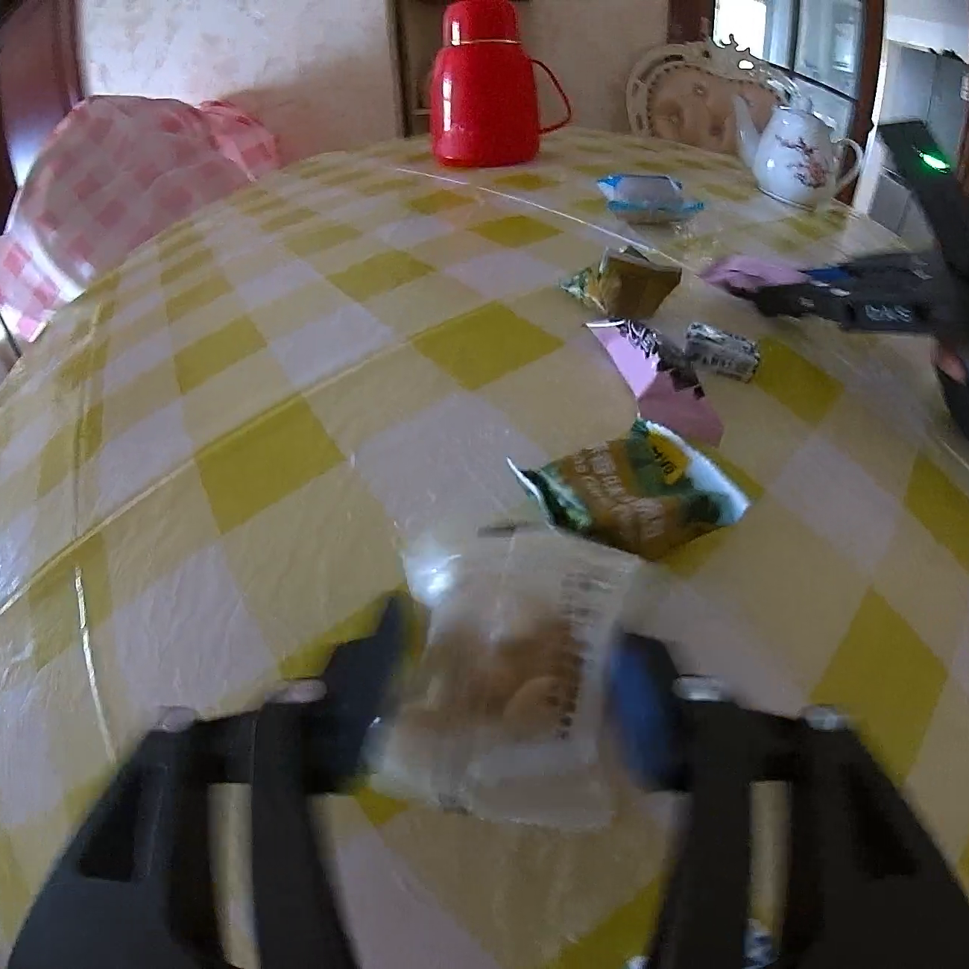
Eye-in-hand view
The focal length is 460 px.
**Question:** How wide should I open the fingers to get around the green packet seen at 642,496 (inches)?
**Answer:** Around 1.6 in, I'd say.

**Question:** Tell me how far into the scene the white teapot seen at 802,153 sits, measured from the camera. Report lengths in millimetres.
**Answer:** I'd estimate 369 mm.

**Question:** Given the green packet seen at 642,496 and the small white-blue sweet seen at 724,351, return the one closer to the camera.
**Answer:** I'd say the green packet.

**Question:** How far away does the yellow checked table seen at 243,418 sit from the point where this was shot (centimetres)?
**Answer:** Maybe 18.1 cm.

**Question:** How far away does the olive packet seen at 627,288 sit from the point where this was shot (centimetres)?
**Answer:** That's 19.9 cm.

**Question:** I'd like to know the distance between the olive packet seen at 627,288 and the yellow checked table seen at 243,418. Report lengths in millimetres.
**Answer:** 188 mm or so.

